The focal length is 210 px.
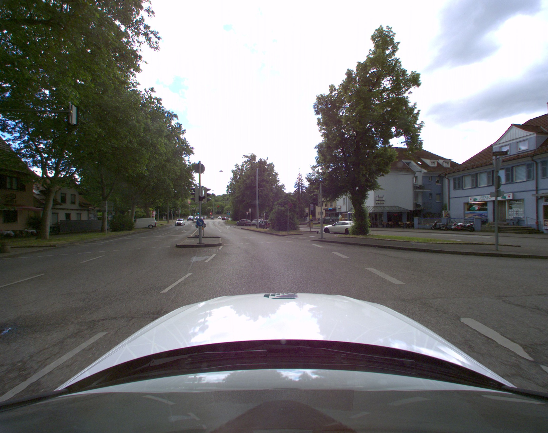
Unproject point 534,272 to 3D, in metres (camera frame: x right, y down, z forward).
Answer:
(7.13, 1.57, 5.70)

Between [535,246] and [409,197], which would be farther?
[409,197]

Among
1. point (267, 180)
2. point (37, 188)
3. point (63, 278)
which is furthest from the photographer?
point (267, 180)

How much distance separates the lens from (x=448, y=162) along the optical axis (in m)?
34.6

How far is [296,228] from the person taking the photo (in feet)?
78.6

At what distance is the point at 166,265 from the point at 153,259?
1655mm

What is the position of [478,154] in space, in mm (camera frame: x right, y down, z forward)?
(25187, -7498, 25670)

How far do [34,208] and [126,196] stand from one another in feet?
45.9

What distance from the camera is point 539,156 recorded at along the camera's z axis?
1881cm

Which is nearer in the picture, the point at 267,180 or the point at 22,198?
the point at 22,198

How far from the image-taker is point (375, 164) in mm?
15551

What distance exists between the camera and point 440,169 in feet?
108

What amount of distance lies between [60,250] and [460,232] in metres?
32.0

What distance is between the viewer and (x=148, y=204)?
146 ft

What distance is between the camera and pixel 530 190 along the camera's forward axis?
19459 millimetres

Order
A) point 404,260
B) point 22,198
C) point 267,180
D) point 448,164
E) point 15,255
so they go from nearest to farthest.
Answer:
point 404,260
point 15,255
point 22,198
point 448,164
point 267,180

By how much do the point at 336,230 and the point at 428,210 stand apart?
68.6 ft

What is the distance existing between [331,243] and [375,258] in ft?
15.8

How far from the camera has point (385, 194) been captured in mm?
31792

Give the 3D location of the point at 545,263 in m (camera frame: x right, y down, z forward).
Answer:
(8.85, 1.58, 6.78)

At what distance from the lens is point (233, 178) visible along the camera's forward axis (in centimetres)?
6710

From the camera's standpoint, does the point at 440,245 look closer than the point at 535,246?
Yes

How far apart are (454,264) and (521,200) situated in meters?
23.1
